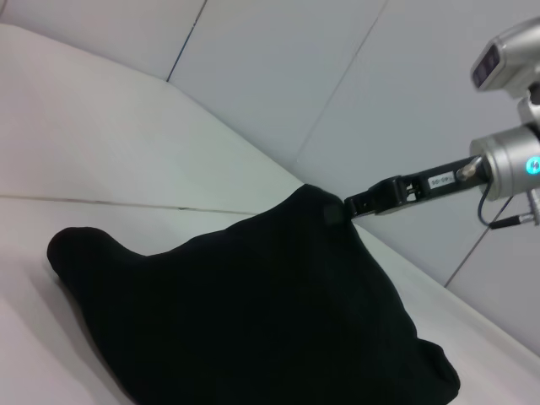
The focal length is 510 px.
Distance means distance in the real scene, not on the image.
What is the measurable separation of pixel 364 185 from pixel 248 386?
70.3 centimetres

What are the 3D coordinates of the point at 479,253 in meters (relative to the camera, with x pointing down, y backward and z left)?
(0.079, -0.850, -0.353)

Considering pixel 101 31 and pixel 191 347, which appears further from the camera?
pixel 101 31

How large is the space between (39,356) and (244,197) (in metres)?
0.463

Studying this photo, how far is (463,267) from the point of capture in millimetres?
861

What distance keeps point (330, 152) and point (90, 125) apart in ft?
1.584

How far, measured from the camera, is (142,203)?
1.697 feet

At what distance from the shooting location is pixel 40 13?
0.927 m

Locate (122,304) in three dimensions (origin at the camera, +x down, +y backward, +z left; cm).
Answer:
(6.0, -31.3, 8.6)

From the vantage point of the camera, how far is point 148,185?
573 millimetres

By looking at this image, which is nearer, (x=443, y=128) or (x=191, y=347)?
(x=191, y=347)

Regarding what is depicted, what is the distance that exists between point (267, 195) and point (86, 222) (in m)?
0.396

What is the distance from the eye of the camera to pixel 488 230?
0.843 meters

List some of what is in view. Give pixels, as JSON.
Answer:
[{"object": "black shirt", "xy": [254, 321]}]

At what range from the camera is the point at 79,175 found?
503 millimetres

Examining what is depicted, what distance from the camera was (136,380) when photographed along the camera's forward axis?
0.291 m

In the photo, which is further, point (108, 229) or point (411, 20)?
point (411, 20)

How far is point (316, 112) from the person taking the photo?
100.1 centimetres
